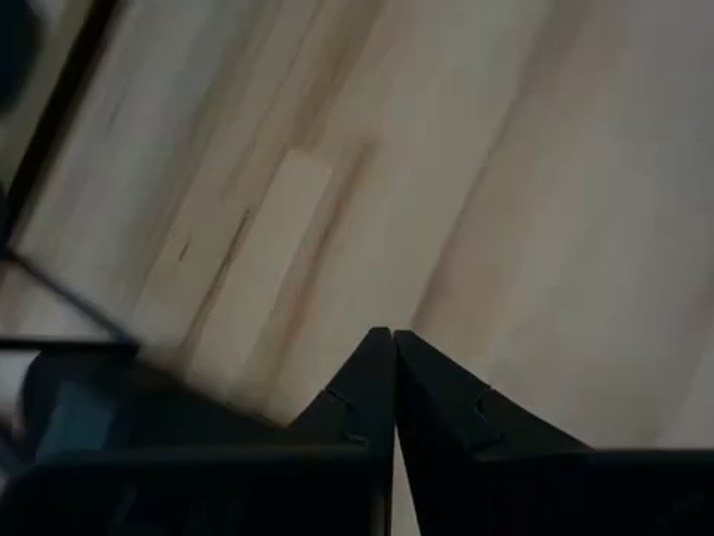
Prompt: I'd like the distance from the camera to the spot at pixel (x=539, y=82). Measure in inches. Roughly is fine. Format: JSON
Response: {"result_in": 12}

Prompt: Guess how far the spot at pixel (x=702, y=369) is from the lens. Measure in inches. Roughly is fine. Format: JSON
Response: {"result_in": 9}

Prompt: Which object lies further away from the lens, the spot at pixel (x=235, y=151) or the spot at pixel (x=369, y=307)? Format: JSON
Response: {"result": "spot at pixel (x=235, y=151)"}

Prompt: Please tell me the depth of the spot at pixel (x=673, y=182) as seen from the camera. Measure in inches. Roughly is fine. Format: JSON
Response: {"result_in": 10}

